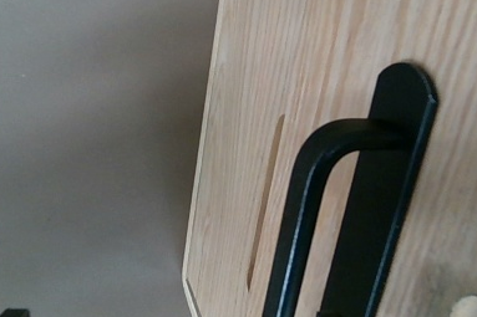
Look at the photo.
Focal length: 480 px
what's the side-to-side gap from the fingers to the black bar handle @ (302,259)
I need it in cm.
Right: 4.5 cm.
